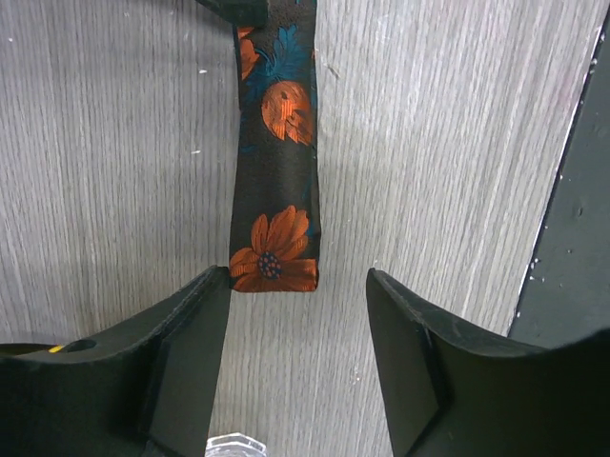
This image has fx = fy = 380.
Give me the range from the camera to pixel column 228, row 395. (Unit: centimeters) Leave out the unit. 21.2
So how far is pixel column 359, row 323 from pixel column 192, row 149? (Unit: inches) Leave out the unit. 4.9
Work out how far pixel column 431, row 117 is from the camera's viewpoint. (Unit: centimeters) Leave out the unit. 17.1
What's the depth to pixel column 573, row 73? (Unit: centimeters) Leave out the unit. 16.9
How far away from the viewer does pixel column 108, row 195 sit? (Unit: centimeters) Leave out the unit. 17.4
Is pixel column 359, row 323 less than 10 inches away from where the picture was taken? Yes.
